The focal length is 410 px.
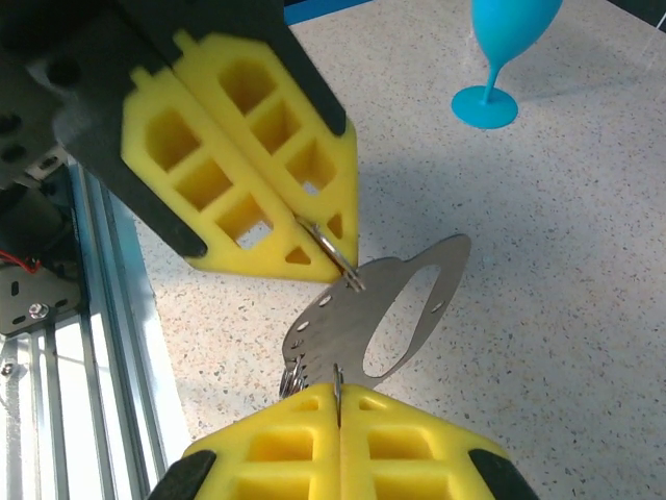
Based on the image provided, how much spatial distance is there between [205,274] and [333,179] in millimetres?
298

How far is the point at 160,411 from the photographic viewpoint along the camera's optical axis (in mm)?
308

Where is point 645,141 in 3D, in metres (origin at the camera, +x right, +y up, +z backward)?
(0.333, 0.121, -0.431)

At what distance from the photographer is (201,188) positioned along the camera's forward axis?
0.090m

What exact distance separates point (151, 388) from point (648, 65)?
0.659m

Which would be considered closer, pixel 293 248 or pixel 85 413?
pixel 293 248

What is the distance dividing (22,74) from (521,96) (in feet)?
1.686

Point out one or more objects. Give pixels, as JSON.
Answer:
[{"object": "keyring", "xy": [331, 319]}]

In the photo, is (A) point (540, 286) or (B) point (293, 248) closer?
(B) point (293, 248)

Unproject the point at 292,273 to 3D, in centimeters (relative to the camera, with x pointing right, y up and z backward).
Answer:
(-1.0, -0.5, -9.8)

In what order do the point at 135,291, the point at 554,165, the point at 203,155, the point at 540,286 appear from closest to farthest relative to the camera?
the point at 203,155 → the point at 540,286 → the point at 135,291 → the point at 554,165

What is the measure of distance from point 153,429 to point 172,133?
28.4cm

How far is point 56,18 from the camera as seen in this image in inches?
3.06

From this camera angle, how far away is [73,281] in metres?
0.362

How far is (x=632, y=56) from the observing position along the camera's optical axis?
512mm

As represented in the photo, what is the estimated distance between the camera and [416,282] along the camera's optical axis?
1.167ft

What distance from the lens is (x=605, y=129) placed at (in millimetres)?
444

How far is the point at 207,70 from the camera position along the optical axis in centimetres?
8.4
